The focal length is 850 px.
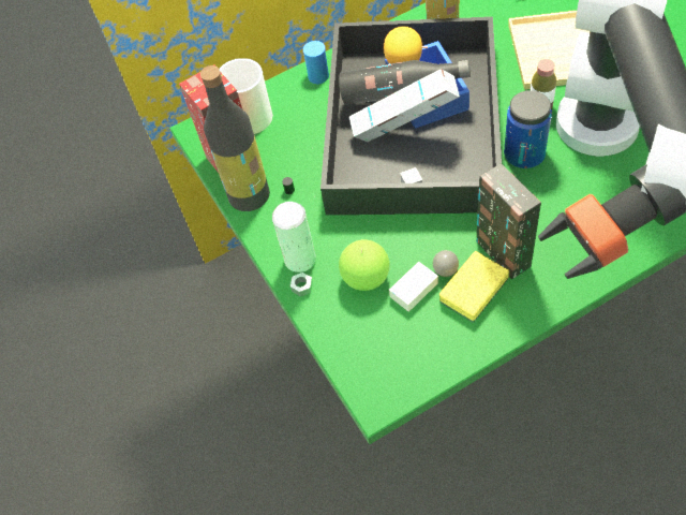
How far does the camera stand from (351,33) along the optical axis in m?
1.640

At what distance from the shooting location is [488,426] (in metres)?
2.180

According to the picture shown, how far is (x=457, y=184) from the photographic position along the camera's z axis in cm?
139.2

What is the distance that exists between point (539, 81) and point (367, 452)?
3.611 ft

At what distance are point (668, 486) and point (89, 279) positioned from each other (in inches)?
66.97

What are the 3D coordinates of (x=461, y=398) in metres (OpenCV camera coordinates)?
(0.311, 0.370, 2.229)

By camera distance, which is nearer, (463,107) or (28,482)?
(463,107)

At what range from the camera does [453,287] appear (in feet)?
4.409

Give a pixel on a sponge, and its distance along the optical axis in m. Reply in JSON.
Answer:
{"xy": [474, 287], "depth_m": 1.340}

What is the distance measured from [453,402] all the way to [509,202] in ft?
3.575

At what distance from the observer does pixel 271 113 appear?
5.284 ft

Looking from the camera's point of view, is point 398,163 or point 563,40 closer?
point 398,163

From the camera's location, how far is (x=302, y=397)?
2276 millimetres

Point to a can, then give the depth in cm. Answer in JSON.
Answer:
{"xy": [294, 236], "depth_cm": 132.7}

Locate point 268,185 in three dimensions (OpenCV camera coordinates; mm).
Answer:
(-134, -130, 1528)

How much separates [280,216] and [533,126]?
1.457 ft

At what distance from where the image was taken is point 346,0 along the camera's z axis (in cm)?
207.8

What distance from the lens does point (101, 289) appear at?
253.3 cm

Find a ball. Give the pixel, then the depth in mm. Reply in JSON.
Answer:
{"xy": [445, 263], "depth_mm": 1353}

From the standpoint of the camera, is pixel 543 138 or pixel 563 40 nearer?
pixel 543 138

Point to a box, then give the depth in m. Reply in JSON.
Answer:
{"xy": [404, 105], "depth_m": 1.461}
